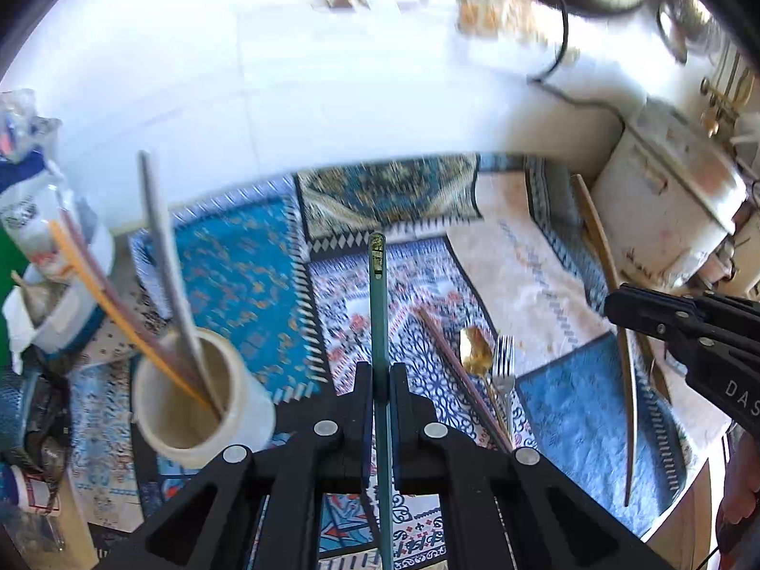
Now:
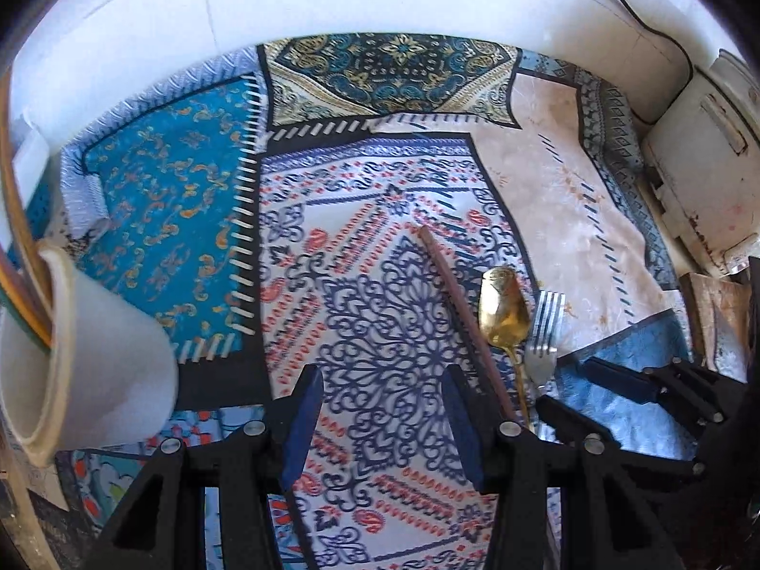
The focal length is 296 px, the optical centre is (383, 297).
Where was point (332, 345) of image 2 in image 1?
hidden
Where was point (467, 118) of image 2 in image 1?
[443, 221]
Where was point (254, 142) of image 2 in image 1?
[300, 252]
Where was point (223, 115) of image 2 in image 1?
[267, 226]
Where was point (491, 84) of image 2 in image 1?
[459, 187]
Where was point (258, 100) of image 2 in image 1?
[293, 215]
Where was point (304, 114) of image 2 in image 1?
[330, 228]
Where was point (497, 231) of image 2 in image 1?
[467, 303]
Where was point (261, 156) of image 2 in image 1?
[307, 263]
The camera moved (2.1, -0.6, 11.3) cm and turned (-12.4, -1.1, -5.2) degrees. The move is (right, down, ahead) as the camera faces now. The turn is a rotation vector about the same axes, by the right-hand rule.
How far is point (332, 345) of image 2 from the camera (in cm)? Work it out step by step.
Same point in image 1: hidden, so can't triangulate
Estimated depth ≈ 15.3 cm
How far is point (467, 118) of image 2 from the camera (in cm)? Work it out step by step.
Same point in image 1: (443, 221)
Lens distortion: too large to triangulate
Estimated depth ≈ 21.6 cm
